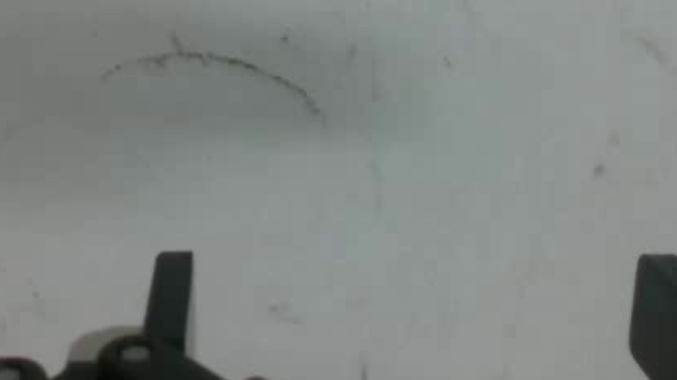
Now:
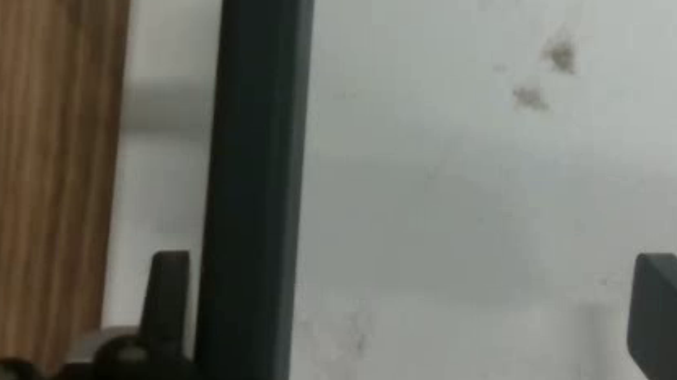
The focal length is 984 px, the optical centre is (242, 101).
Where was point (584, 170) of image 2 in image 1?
out of view
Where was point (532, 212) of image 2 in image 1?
out of view
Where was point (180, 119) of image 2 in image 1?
out of view
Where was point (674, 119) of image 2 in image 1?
out of view
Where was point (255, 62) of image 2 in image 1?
out of view
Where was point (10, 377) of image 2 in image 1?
on the gripper
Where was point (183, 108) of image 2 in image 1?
out of view
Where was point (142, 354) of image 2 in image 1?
on the gripper
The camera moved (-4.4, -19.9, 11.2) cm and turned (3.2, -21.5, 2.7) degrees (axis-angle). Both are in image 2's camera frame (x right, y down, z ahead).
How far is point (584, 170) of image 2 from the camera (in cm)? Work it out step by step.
Same point in image 1: out of view, so can't triangulate
Depth by eye ≈ 22.0 cm
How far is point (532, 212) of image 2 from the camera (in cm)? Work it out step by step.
Same point in image 1: out of view, so can't triangulate
Depth by eye ≈ 22.2 cm
